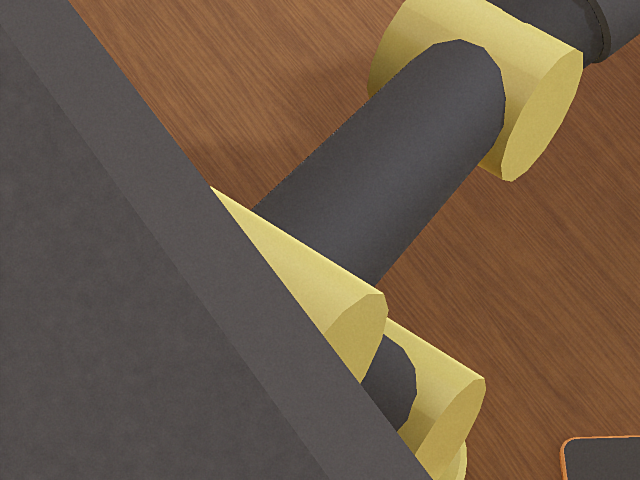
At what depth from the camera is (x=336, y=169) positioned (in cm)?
81.1

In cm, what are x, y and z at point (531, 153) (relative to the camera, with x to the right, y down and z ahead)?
(12.2, -5.0, 101.2)

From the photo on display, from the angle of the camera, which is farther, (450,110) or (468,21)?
(468,21)

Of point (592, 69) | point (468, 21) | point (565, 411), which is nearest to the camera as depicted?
point (468, 21)

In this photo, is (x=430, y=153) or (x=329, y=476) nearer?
(x=329, y=476)

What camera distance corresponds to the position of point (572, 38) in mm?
995

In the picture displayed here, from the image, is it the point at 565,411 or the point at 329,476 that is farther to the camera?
the point at 565,411

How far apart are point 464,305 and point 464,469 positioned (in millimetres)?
137

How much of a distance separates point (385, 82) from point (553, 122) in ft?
0.340

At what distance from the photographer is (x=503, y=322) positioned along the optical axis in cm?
111.0

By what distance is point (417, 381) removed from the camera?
36.56 inches

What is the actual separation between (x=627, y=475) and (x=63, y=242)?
57.1 centimetres

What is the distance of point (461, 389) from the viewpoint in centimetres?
92.9

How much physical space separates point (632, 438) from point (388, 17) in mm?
372

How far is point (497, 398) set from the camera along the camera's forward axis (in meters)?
1.078

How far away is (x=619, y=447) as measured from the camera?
41.33 inches

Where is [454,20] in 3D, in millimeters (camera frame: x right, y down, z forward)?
(75, -123, 977)

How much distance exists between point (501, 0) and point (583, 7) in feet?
0.153

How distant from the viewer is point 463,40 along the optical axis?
97.0cm

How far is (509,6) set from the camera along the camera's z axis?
0.993 m

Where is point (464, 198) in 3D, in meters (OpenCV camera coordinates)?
(0.096, -0.028, 1.165)

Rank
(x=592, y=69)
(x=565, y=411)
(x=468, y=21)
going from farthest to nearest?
(x=592, y=69), (x=565, y=411), (x=468, y=21)

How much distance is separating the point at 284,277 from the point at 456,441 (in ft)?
0.991
